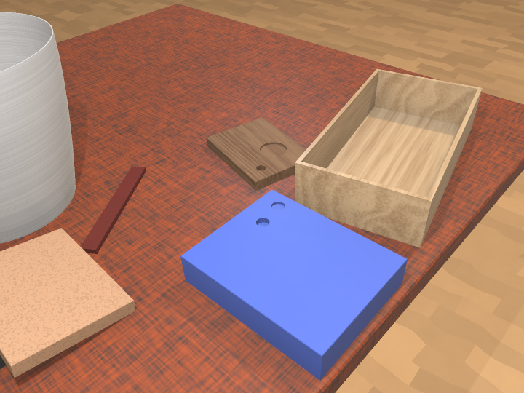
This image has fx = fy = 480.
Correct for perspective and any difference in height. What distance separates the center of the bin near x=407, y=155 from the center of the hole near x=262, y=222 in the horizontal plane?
0.212 metres

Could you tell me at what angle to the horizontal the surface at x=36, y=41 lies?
84 degrees

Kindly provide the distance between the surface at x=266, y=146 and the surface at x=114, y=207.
0.203 metres

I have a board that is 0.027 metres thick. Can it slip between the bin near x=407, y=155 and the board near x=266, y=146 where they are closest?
no

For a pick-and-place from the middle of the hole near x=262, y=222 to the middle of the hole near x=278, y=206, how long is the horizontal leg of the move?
0.029 metres

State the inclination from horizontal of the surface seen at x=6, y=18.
87 degrees

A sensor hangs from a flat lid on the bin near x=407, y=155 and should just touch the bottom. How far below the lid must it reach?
0.056 metres

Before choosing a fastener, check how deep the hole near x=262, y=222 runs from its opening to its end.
0.006 metres

